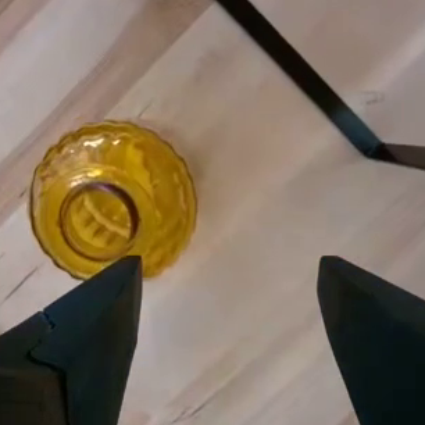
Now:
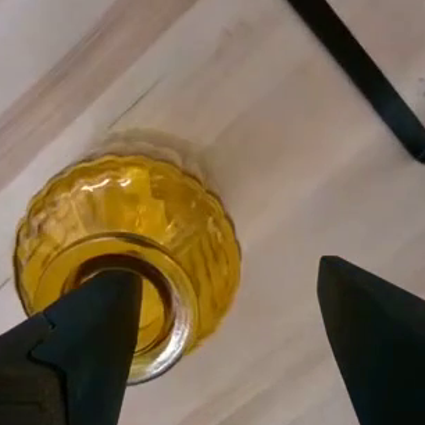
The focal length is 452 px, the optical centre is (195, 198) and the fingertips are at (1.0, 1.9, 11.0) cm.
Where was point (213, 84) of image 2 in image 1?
[194, 101]
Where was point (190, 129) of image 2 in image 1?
[179, 137]
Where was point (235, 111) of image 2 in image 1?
[213, 122]
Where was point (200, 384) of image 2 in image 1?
[198, 352]
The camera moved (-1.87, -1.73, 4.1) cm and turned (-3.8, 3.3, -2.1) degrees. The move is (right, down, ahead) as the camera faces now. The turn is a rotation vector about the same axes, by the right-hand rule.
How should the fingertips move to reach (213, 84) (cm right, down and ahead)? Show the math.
Same point in image 1: (194, 101)
Lens distortion: small
With the camera's turn undone = (194, 101) rotated by (3.8, -3.3, 2.1) degrees = (172, 69)
Shift in x = 172 - 213 = -41 px
Pixels from centre = 172 - 195 = -23 px
Depth = (focal length * move right - pixels from centre * move ahead) / shift = (452 * (-1.87) - (-23) * 4.1) / (-41) = (-845.24 - (-94.3)) / (-41) = -750.94 / (-41) = 18.3 cm
Right of the camera = (x - centre x) * depth / focal length = (213 - 195) * 18.3 / 452 = 0.7 cm
Down from the camera = (y - centre y) * depth / focal length = (84 - 198) * 18.3 / 452 = -4.6 cm
Offset = (right, down, depth) - fingertips = (0.7, -4.6, 18.3) - (1.0, 1.9, 11.0) = (-0.3, -6.5, 7.3) cm
Between the fingers? no
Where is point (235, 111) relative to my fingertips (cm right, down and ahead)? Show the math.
Same point in image 1: (213, 122)
Lens distortion: small
With the camera's turn undone = (213, 122) rotated by (3.8, -3.3, 2.1) degrees = (190, 91)
Shift in x = 190 - 235 = -45 px
Pixels from centre = 190 - 195 = -5 px
Depth = (focal length * move right - pixels from centre * move ahead) / shift = (452 * (-1.87) - (-5) * 4.1) / (-45) = (-845.24 - (-20.5)) / (-45) = -824.74 / (-45) = 18.3 cm
Right of the camera = (x - centre x) * depth / focal length = (235 - 195) * 18.3 / 452 = 1.6 cm
Down from the camera = (y - centre y) * depth / focal length = (111 - 198) * 18.3 / 452 = -3.5 cm
Offset = (right, down, depth) - fingertips = (1.6, -3.5, 18.3) - (1.0, 1.9, 11.0) = (0.6, -5.4, 7.3) cm
Between the fingers? no
